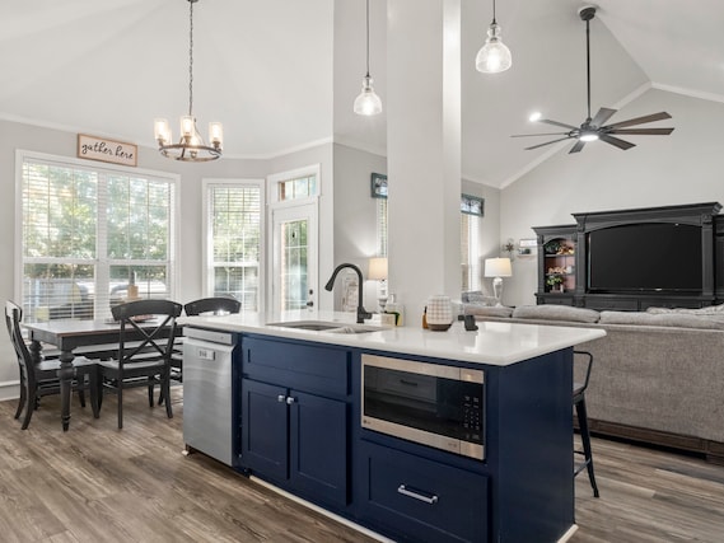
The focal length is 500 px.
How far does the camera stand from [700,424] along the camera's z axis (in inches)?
122

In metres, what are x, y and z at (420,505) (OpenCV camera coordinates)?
(0.23, 0.92, 1.97)

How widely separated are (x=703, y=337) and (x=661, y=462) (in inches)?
32.4

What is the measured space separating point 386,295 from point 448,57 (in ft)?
4.61

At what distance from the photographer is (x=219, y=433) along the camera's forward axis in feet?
9.84

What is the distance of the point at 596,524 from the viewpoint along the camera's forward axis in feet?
7.71

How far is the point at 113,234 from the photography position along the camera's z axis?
5.47 m

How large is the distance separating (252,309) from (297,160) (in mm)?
1961

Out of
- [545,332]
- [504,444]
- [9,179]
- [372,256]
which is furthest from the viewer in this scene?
[372,256]

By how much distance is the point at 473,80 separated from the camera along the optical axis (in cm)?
583

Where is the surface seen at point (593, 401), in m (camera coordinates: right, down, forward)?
(1.64, 0.92, 3.51)

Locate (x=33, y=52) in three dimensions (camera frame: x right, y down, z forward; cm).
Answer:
(-284, -189, 434)

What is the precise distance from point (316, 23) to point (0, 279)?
3778mm

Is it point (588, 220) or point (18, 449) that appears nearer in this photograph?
point (18, 449)

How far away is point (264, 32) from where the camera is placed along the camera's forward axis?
184 inches

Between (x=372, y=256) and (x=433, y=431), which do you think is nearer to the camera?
(x=433, y=431)

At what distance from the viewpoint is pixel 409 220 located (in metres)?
2.83

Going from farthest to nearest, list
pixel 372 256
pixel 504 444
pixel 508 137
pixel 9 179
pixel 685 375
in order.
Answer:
1. pixel 508 137
2. pixel 372 256
3. pixel 9 179
4. pixel 685 375
5. pixel 504 444

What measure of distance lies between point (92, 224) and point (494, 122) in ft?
16.8

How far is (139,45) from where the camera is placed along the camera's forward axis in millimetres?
4629

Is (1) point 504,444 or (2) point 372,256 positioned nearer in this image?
(1) point 504,444

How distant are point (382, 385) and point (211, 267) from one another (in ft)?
14.7

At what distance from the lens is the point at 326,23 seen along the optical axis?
454 cm
